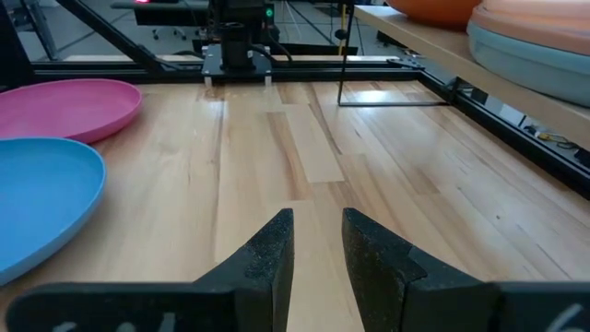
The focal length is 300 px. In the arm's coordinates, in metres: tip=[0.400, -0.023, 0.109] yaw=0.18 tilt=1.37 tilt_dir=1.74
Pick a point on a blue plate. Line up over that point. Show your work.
Blue plate: pixel (52, 167)
Where the gripper would land: below the picture
Offset right in the picture ≈ -0.251 m
Offset up in the picture ≈ 0.168 m
Picture right, in the arm's axes = (cos(yaw), sin(yaw)) = (cos(0.18), sin(0.18)) = (0.984, 0.179)
Picture up, in the arm's axes = (-sin(yaw), cos(yaw)) = (-0.179, 0.984)
Move = offset right × picture right + offset up × picture up = -0.251 × (0.984, 0.179) + 0.168 × (-0.179, 0.984) = (-0.277, 0.120) m
Goal = tip + move = (0.400, -0.023) + (-0.277, 0.120) = (0.123, 0.097) m
Length of the move = √((-0.277)² + 0.120²) = 0.302 m
Lined up to begin with (within 0.02 m)? 0.302 ≥ 0.02, so no
